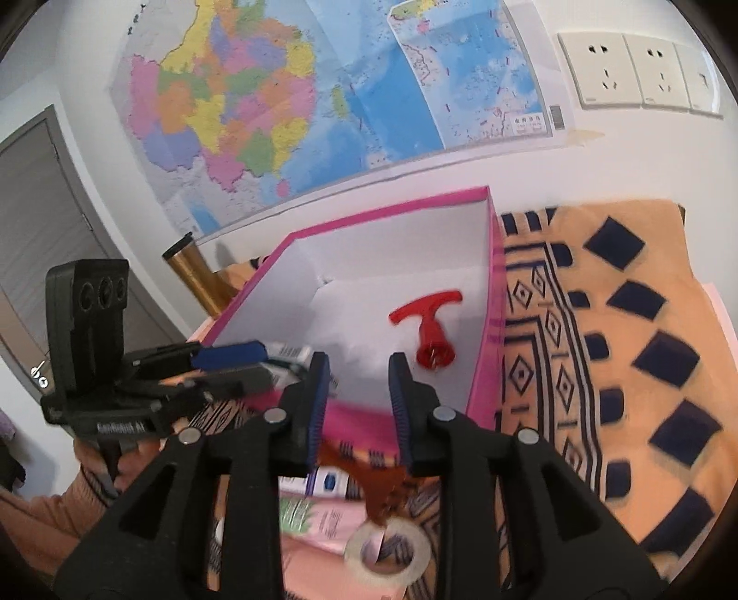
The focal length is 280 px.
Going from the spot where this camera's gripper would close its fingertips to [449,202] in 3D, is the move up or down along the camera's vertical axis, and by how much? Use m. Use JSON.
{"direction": "up", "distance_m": 0.130}

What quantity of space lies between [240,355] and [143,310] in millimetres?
1431

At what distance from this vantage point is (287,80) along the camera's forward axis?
0.993 ft

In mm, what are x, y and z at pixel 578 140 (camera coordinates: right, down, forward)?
(238, -162, 204)

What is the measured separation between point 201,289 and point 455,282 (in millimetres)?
507

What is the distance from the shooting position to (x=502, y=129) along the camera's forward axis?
245mm

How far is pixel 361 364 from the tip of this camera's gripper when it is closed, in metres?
0.176

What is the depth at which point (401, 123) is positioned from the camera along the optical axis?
0.292m

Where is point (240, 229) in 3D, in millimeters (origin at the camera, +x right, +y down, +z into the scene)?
(-255, -131, 570)

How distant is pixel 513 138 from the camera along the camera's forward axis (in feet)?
0.804

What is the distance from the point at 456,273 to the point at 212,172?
494mm

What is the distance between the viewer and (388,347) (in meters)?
0.301

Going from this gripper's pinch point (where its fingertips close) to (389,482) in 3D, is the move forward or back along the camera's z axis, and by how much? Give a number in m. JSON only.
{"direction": "forward", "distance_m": 0.051}

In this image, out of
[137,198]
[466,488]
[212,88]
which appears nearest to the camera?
[466,488]

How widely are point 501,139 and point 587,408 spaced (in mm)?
278

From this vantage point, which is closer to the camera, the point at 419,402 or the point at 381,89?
the point at 419,402

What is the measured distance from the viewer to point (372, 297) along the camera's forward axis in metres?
0.379

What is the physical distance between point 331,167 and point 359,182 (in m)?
0.047

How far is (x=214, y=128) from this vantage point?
406mm

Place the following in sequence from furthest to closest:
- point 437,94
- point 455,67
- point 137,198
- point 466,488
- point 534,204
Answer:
point 137,198, point 534,204, point 437,94, point 455,67, point 466,488

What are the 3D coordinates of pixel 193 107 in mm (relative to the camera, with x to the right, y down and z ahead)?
(-312, -347, 389)

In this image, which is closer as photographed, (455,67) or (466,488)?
(466,488)

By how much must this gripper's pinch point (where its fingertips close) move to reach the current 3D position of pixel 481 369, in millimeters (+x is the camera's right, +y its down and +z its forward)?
(61, 3, -1)

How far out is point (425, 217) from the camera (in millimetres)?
308

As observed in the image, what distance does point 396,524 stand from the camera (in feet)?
0.479

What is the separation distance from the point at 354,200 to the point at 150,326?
4.595ft

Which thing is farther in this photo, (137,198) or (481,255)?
(137,198)
